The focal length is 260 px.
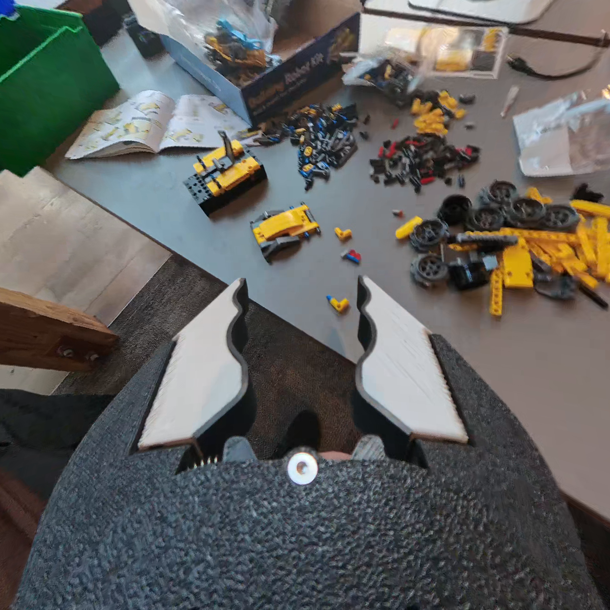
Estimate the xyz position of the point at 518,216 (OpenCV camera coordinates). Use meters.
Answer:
(0.223, -0.093, 0.268)

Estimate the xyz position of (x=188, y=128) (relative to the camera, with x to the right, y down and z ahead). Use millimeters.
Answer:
(-196, -296, 430)

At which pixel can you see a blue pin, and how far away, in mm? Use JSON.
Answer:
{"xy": [329, 298], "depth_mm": 288}

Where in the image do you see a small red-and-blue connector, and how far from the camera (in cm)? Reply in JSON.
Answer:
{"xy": [351, 255], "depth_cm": 30.6}

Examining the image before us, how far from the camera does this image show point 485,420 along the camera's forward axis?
65 millimetres

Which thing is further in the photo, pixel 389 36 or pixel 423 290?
pixel 389 36

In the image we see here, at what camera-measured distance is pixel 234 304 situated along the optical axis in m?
0.110

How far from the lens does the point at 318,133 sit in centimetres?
38.4

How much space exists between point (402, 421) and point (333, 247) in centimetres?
27.2

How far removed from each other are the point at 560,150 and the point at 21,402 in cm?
67.2

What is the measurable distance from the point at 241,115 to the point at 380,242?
328 mm

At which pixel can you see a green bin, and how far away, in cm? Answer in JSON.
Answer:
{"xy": [43, 85], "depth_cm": 42.6}

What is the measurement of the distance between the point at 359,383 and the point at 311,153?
385 millimetres

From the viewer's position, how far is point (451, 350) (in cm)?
8.7

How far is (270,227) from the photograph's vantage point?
318 mm

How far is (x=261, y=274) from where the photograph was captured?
31.8 cm

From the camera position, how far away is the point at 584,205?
0.278m

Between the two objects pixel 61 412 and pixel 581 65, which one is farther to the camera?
pixel 581 65

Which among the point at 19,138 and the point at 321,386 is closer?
the point at 19,138

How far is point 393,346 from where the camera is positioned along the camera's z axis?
0.089 metres

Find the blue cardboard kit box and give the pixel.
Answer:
[264, 72]
